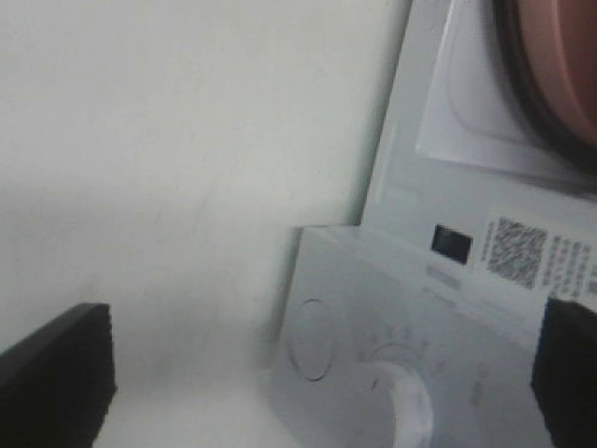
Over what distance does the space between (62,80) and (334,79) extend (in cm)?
12.5

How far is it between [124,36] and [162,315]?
0.127 meters

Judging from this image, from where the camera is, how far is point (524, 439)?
17.4 centimetres

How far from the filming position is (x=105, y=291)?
27.1 cm

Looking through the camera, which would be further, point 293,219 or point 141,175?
point 293,219

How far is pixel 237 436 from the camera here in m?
0.326

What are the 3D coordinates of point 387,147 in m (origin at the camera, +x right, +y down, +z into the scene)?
(0.039, -0.034, 0.259)

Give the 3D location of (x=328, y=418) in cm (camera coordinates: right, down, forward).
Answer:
(1.3, 8.2, 25.6)

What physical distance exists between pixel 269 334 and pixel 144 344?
6.5 cm

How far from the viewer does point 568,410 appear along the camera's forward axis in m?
0.108

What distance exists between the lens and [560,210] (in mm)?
180

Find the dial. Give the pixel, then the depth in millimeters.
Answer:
[403,414], 208 millimeters

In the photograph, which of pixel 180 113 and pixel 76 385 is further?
pixel 180 113

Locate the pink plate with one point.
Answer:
[592, 47]

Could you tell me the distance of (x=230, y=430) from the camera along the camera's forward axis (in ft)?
1.060

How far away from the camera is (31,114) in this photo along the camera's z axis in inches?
9.35

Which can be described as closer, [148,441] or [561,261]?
[561,261]

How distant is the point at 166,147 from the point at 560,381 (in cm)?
19.8

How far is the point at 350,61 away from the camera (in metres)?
0.296
